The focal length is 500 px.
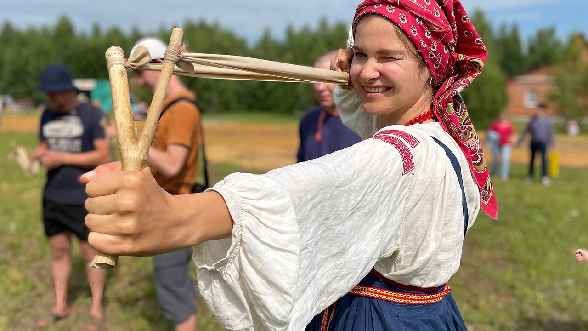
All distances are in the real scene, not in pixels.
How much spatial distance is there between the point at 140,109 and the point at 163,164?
9184mm

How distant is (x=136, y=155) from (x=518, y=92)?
49.6m

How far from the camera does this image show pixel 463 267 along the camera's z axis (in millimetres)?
5363

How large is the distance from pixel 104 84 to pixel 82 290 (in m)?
43.9

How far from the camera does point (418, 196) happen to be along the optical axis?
1396 mm

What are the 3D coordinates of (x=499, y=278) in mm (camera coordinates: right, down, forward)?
(2075, 1146, 5047)

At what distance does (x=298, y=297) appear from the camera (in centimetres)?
114

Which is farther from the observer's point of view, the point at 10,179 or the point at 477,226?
the point at 10,179

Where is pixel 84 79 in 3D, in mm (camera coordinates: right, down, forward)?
(-21786, -8920, 51938)

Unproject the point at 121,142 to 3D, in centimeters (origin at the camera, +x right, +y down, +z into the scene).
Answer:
(-35, -5, 101)

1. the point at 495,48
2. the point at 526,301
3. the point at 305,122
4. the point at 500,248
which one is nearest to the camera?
the point at 305,122

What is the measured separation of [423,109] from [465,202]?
33 centimetres

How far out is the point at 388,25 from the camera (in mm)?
1486

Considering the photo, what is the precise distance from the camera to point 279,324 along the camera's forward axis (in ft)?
3.71

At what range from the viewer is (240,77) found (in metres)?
1.44

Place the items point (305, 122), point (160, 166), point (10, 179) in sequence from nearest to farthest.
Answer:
point (160, 166) → point (305, 122) → point (10, 179)

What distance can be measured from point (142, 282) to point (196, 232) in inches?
171

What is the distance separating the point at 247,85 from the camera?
51.9 metres

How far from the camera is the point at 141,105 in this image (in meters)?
15.0

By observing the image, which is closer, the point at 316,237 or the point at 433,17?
the point at 316,237

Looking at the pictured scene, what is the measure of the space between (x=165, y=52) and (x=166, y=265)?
2.50m

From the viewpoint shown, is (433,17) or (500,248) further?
(500,248)

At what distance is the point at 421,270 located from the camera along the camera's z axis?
4.98 feet
